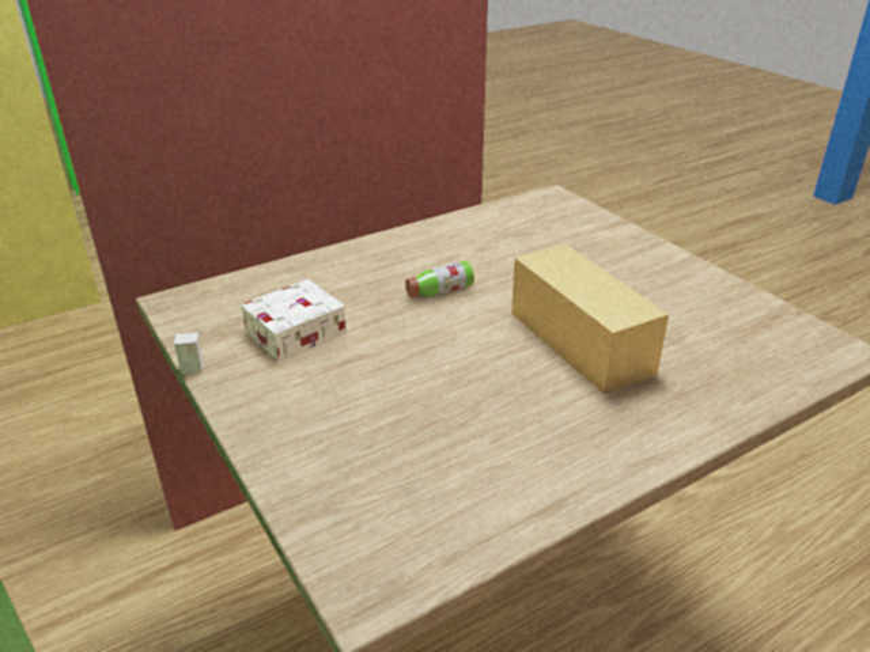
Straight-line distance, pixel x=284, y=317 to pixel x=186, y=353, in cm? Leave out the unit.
14.2
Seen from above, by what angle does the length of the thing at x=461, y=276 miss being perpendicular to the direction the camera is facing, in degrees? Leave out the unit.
27
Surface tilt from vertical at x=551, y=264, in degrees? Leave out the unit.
90
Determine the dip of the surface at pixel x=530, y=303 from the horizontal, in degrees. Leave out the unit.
90
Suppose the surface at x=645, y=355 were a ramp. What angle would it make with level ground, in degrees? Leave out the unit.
90
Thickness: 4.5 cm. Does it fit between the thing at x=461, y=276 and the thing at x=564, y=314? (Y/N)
Y
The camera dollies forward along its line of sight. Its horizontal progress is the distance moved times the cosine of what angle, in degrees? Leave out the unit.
33
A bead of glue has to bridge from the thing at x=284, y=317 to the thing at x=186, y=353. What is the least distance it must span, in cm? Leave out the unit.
8.2
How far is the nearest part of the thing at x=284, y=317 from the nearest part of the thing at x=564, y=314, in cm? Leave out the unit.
25.5
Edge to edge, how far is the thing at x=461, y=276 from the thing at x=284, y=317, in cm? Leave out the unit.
12.7
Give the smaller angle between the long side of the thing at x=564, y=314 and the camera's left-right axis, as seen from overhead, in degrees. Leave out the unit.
62
